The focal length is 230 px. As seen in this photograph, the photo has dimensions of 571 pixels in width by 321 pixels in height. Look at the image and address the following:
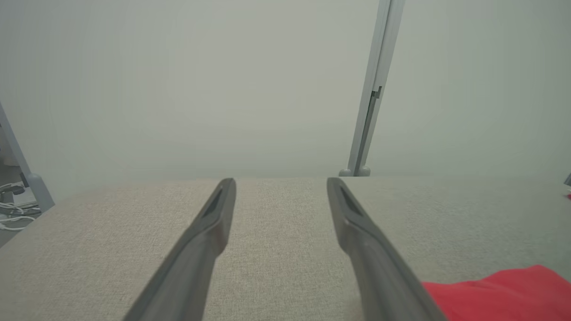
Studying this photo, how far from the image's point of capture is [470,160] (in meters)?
0.809

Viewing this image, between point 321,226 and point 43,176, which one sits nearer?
point 321,226

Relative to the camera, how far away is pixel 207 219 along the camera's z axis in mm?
79

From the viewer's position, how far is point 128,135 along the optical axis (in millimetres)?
626

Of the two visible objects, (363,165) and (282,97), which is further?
(363,165)

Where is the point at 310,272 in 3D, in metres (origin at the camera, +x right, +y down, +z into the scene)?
(0.026, 0.117, 0.235)

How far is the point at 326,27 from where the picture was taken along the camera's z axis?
585mm

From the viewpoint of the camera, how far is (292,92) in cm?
64.0

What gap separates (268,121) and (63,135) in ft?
1.829

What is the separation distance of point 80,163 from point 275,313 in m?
0.741

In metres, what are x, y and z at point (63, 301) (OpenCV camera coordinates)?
(-0.209, 0.132, 0.199)

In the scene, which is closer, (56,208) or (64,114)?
(56,208)

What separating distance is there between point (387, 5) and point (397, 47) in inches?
4.27

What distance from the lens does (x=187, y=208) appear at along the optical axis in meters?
0.332

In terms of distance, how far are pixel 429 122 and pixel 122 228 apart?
838 millimetres

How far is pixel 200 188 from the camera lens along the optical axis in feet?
1.277

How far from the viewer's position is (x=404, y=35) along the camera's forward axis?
62.1cm

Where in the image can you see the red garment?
(507,296)
